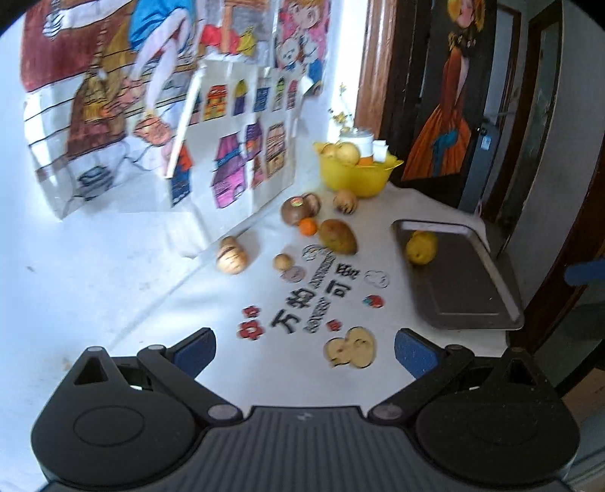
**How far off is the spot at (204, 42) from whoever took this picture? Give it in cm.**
roughly 25.0 centimetres

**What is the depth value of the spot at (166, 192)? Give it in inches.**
roughly 12.2 inches

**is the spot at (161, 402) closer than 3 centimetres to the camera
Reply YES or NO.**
NO

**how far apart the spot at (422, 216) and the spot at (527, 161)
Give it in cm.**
roughly 210.8 centimetres

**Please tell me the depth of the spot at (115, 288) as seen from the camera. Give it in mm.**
roughly 277 millimetres

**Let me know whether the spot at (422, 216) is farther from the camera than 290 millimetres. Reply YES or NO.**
YES

